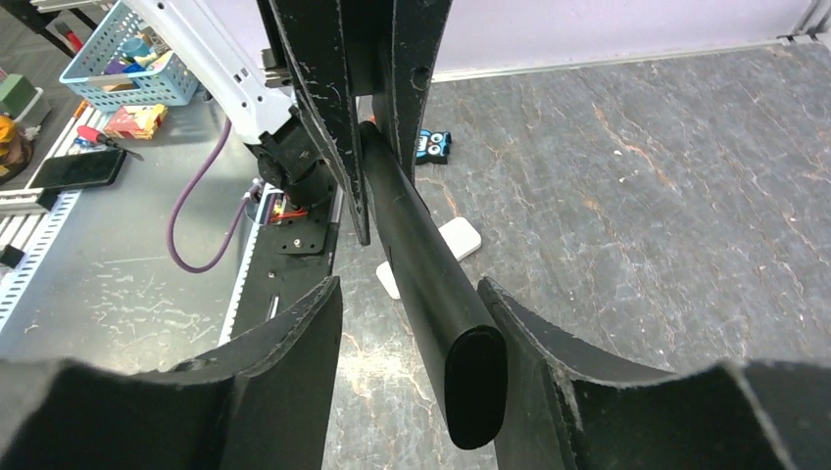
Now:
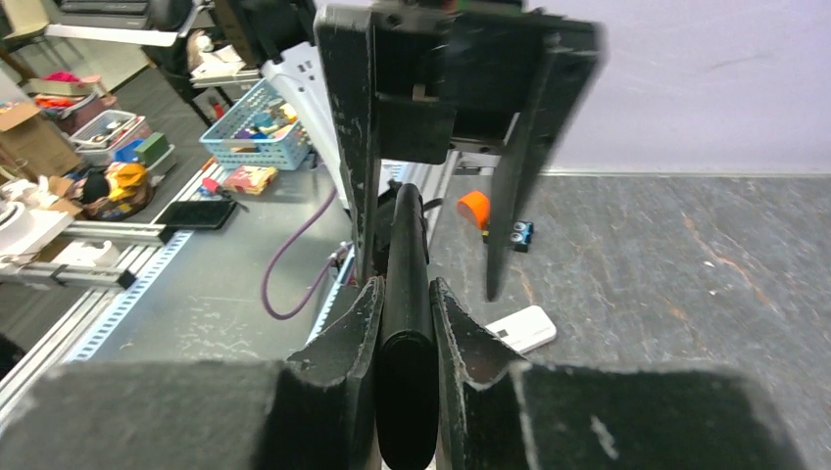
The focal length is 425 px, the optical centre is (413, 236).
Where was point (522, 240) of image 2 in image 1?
[440, 152]
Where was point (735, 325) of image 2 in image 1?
[641, 208]
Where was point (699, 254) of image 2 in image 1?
[608, 143]
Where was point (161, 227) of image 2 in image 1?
[38, 191]
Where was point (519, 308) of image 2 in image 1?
[444, 222]
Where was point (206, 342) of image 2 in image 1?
[123, 308]
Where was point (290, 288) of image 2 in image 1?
[206, 236]
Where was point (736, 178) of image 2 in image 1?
[641, 62]
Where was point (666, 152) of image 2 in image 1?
[576, 41]
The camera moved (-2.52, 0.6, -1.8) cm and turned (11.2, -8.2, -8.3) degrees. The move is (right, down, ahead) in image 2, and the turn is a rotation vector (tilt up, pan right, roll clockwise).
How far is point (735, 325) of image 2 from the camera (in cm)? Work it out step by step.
In image 1: (641, 208)
Lens distortion: small
With the camera's turn undone = (641, 208) rotated by (-11.2, 8.2, 8.3) degrees = (726, 334)
Shift in x = 726 − 735 = -9 px, too small to triangulate
Estimated depth ≈ 48.7 cm
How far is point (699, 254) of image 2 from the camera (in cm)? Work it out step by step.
In image 1: (608, 143)
Lens distortion: small
With the camera's turn undone = (608, 143) rotated by (-11.2, 8.2, 8.3) degrees = (689, 259)
Shift in x = 689 − 699 = -10 px
Pixels from centre = 689 − 413 = 276 px
Depth = (focal length × move right − pixels from centre × move ahead) ÷ shift = (425 × (-2.52) − 276 × (-1.8)) ÷ (-10) = (-1071 − (-496.8)) ÷ (-10) = -574.2 ÷ (-10) = 57.4 cm
